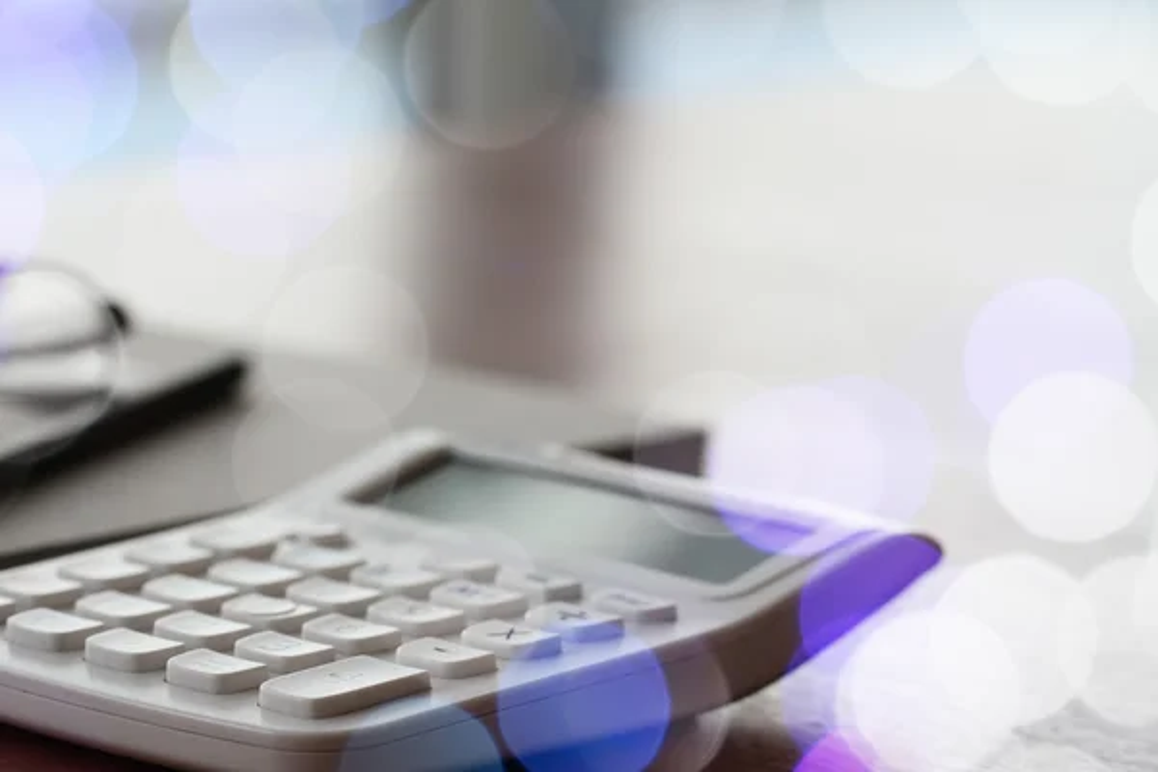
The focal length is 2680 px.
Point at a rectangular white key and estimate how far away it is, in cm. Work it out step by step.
Pixel: (340, 688)
Endpoints: (257, 699), (429, 676)
Size in the image = √((429 − 257)² + (699 − 676)²) = 174 px
Physical size ≈ 2.2 cm
Depth = focal length × physical size ÷ size in the image = 2680 × 2.2 ÷ 174 = 33.9 cm
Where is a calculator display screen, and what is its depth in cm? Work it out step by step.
Pixel: (583, 520)
Endpoints: (379, 500), (807, 535)
Size in the image = √((807 − 379)² + (535 − 500)²) = 429 px
Physical size ≈ 6.8 cm
Depth = focal length × physical size ÷ size in the image = 2680 × 6.8 ÷ 429 = 42.5 cm
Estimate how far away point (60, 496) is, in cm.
43.0
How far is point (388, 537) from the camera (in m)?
0.42
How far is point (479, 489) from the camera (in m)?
0.44
